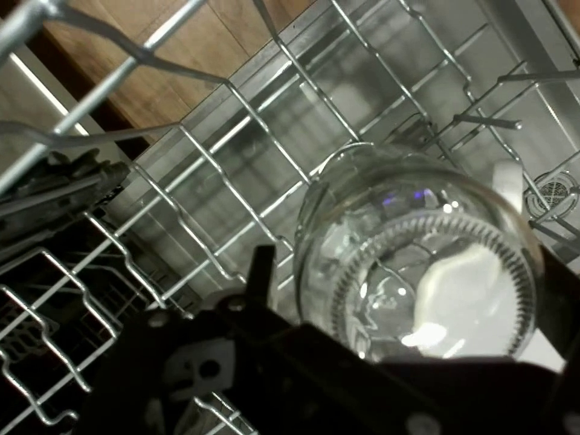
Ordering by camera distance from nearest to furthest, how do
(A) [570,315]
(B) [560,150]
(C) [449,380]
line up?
(C) [449,380] < (A) [570,315] < (B) [560,150]

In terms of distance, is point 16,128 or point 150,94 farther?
point 150,94

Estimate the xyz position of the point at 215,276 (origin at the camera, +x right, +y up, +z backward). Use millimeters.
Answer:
(-122, -97, -739)

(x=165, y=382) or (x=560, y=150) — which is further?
(x=560, y=150)

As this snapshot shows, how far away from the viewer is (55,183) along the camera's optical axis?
20.4 centimetres

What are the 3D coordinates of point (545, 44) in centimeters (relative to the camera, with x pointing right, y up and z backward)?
(34.8, 23.6, -58.4)

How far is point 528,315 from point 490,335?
0.044ft

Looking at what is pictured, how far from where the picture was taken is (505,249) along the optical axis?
13.3cm

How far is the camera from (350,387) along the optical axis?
78 mm

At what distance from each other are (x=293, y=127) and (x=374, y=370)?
624 mm

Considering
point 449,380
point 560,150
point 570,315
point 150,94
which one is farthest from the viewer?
point 150,94

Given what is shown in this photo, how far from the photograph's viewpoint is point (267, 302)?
125 mm

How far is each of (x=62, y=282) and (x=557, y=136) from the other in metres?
0.657

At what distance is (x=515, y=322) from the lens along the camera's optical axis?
0.137 m

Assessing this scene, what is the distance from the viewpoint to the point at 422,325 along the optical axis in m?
0.143

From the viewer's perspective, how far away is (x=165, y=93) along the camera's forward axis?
0.880 m

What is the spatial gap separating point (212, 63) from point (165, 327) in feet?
2.707

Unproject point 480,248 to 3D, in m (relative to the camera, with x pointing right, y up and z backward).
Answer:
(0.061, -0.010, -0.138)

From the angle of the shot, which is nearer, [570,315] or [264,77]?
[570,315]

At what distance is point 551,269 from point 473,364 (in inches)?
2.48

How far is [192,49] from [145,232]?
0.367 m

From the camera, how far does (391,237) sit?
0.444 feet

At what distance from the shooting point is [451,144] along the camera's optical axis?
305 mm
